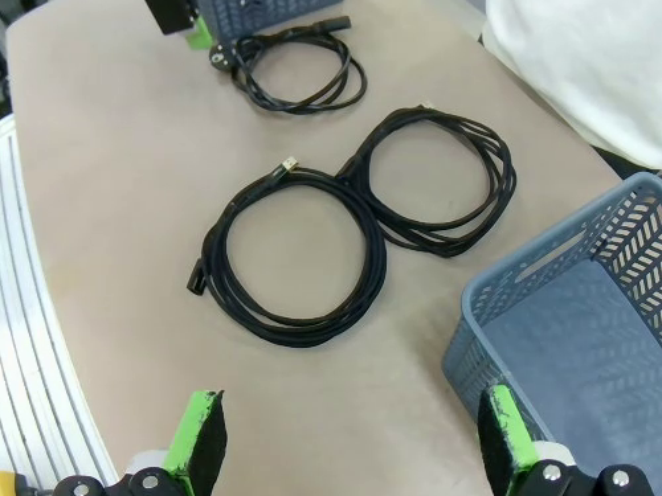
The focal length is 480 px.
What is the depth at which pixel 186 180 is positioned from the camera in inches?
19.01

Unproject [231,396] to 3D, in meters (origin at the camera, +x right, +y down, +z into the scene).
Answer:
(-0.084, 0.123, 0.379)

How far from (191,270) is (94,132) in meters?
0.24

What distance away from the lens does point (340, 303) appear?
406mm

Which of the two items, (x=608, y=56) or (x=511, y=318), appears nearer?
(x=511, y=318)

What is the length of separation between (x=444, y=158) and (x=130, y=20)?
20.51 inches

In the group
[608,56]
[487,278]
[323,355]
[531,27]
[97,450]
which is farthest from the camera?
[531,27]

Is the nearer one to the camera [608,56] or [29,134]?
[608,56]

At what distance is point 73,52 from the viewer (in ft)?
1.99

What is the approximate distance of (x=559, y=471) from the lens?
0.09 meters

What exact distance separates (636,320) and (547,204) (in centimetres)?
15.2

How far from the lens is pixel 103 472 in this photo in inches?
17.89

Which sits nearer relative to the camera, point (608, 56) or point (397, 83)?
point (608, 56)

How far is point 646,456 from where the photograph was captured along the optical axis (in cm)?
33.5

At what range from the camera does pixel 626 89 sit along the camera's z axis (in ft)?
1.44

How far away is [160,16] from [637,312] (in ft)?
1.69

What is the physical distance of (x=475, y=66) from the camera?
1.858 ft

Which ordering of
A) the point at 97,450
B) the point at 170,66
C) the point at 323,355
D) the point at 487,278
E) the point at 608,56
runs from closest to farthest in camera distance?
1. the point at 487,278
2. the point at 323,355
3. the point at 608,56
4. the point at 97,450
5. the point at 170,66

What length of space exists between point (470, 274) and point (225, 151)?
283 millimetres

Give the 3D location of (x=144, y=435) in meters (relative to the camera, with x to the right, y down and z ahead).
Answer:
(-0.158, 0.157, 0.362)

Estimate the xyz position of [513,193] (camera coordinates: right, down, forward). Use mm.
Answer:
(177, -54, 443)

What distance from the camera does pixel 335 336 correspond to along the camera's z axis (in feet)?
1.32

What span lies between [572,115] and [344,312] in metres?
0.36
